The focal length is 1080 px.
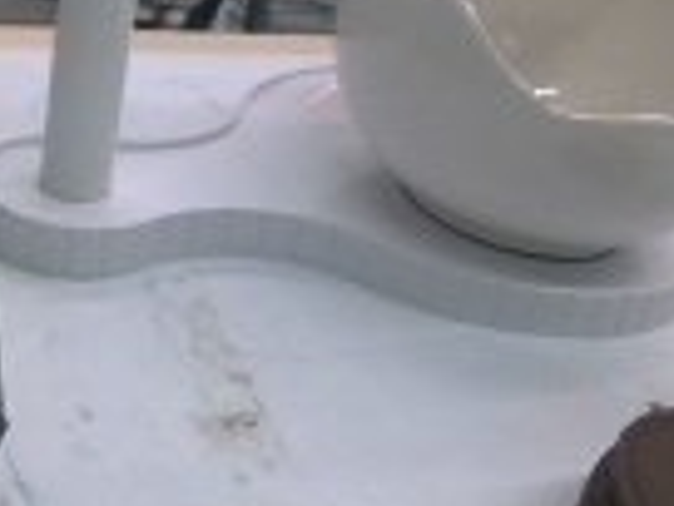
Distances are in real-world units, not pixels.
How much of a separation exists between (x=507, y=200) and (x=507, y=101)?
0.032 metres

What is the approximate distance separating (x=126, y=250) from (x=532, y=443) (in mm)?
118

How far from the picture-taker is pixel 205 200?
12.33 inches

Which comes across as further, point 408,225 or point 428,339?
point 408,225

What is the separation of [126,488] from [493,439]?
0.094 meters

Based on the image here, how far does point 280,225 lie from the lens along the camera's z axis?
0.316m

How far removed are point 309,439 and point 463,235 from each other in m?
0.100

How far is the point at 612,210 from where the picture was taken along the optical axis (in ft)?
0.976

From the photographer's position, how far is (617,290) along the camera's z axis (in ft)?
1.057

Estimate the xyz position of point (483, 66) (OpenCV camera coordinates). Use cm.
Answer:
(3.7, -4.8, 27.9)

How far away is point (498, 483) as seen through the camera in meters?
0.254

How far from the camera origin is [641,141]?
0.916 ft

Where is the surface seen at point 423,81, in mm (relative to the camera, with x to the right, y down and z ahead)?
(23, -46, 294)

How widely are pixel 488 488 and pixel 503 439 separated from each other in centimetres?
2.1

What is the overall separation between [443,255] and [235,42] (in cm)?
22.4

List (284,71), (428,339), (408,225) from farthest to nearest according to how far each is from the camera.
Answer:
(284,71) > (408,225) > (428,339)

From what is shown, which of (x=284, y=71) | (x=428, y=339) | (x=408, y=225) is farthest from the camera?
(x=284, y=71)

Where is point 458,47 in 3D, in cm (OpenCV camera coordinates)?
(3.1, -5.4, 28.2)

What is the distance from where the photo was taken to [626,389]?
0.990 feet

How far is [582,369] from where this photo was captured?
30.5 cm

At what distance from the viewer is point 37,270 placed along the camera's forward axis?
0.285 m
